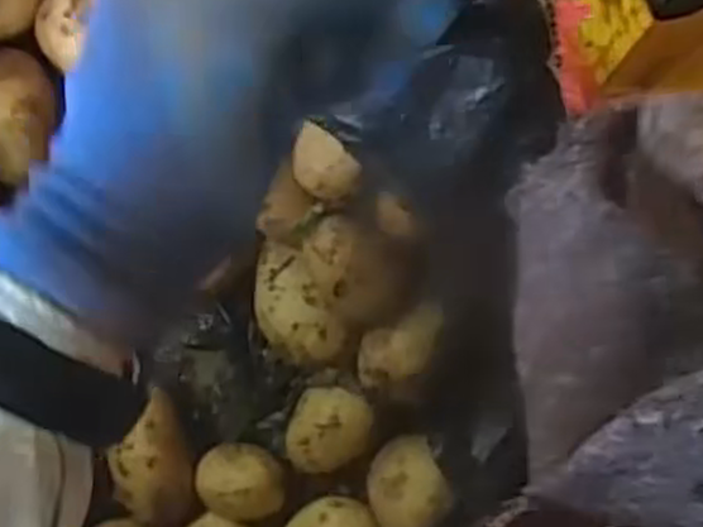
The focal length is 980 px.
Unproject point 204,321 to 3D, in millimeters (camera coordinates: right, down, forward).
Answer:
(-100, 39, 655)

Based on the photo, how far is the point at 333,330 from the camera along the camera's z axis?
0.608 m

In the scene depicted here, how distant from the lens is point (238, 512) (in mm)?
611

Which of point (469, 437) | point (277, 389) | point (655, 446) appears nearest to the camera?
point (655, 446)

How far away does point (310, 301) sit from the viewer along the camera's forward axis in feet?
2.000

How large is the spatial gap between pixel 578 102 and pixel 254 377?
33.2 cm

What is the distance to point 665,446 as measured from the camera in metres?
0.344

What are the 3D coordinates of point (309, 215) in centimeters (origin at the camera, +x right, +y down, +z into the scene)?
(-2.5, -2.8, 56.6)

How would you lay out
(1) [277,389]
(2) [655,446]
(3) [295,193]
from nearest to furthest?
(2) [655,446] < (3) [295,193] < (1) [277,389]

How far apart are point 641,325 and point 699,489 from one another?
0.195ft

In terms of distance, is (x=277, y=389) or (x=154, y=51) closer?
(x=154, y=51)

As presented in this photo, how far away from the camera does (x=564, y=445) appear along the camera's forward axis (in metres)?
0.357

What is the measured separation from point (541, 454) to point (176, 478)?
320 millimetres

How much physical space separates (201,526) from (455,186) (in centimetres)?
29.0

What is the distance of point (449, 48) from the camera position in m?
0.486

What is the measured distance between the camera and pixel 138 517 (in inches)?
24.18

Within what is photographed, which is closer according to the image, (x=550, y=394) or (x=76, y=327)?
(x=76, y=327)

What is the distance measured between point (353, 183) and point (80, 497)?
1.034ft

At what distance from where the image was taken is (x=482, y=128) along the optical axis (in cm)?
48.7

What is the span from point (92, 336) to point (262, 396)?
40.0 cm

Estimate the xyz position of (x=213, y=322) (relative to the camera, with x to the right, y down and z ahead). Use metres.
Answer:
(-0.095, 0.041, 0.665)

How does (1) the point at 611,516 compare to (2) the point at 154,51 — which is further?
(1) the point at 611,516

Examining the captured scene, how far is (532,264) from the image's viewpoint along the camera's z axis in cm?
38.8
